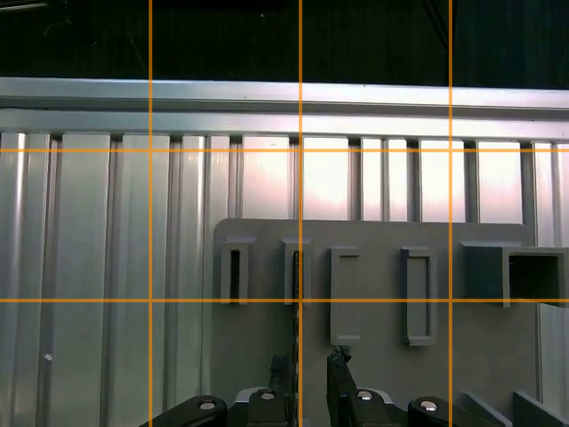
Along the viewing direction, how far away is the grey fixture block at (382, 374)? 0.220 m
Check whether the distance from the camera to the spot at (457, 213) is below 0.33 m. yes
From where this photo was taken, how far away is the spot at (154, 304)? 0.225 m
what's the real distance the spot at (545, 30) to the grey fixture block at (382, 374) 1.387 m
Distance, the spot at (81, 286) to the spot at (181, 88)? 0.144 m
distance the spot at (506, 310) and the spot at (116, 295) 0.253 m
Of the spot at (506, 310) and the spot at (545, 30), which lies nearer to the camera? the spot at (506, 310)
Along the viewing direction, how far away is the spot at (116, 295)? 0.225 m
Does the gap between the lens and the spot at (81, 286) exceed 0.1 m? yes
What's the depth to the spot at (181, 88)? 0.233 m
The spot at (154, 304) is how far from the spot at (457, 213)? 0.208 m
